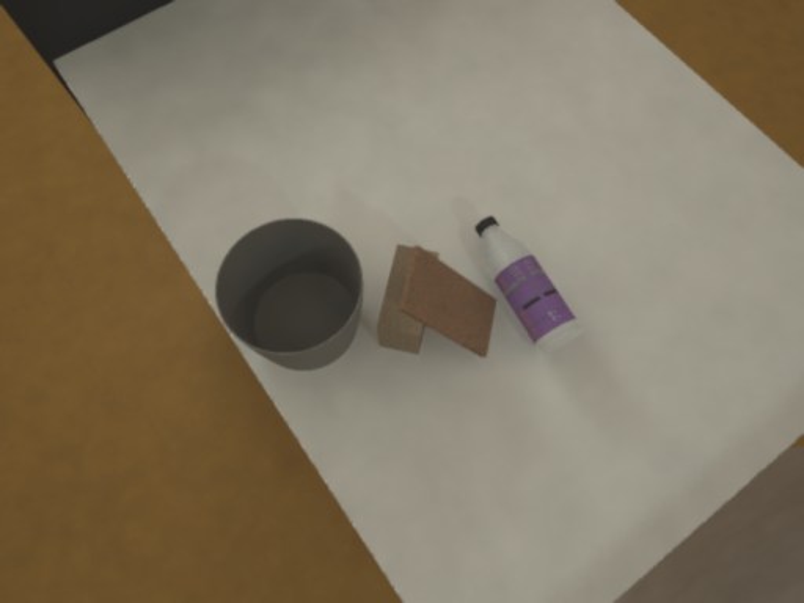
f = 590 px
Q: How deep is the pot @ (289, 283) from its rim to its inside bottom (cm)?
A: 12.1
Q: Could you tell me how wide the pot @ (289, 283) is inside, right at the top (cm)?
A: 16.0
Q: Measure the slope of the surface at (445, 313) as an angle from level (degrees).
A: 46
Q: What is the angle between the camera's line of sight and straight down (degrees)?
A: 21
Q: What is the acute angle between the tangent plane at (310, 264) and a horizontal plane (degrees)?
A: 81
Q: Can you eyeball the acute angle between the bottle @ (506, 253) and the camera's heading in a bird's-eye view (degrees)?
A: 28
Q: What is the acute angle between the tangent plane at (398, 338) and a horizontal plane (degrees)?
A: 89
